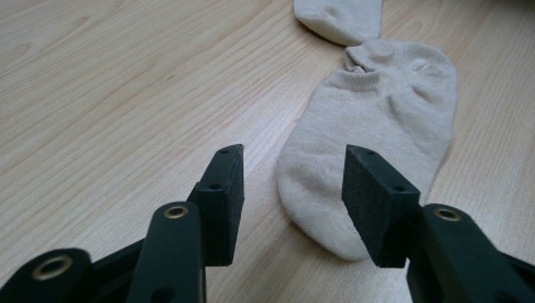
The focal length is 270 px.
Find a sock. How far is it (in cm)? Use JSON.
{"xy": [381, 107], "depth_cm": 17.6}
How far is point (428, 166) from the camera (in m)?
0.156
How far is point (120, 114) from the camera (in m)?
0.176
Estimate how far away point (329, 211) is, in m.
0.141
